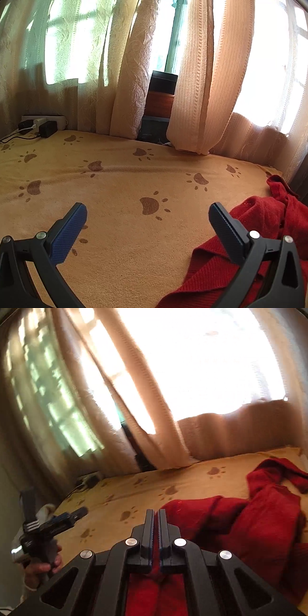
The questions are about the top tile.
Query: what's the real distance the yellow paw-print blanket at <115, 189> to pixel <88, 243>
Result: 12.6 centimetres.
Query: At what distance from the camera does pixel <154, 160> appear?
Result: 39.3 centimetres.
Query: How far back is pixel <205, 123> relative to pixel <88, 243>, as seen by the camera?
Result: 17.3 centimetres.
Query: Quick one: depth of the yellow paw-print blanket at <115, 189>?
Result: 28.1 centimetres.
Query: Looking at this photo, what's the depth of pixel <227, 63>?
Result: 27.7 centimetres.
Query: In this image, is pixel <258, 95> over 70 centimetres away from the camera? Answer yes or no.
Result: No.
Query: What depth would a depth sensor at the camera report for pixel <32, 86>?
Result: 36.2 centimetres.
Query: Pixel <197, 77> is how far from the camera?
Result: 28.8 centimetres.
